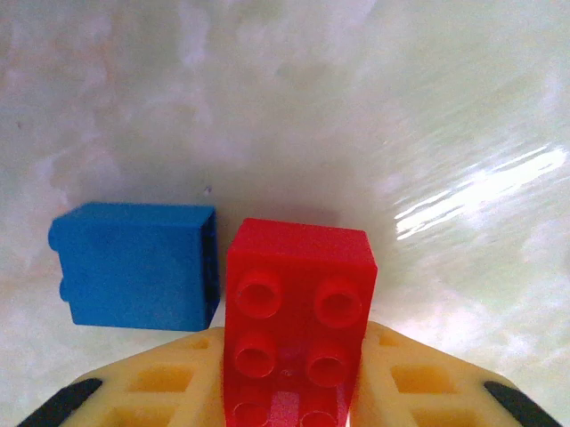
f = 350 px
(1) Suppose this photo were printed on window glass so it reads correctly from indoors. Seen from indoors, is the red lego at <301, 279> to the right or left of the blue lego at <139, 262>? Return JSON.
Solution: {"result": "right"}
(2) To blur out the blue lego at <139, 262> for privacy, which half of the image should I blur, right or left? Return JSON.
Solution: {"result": "left"}
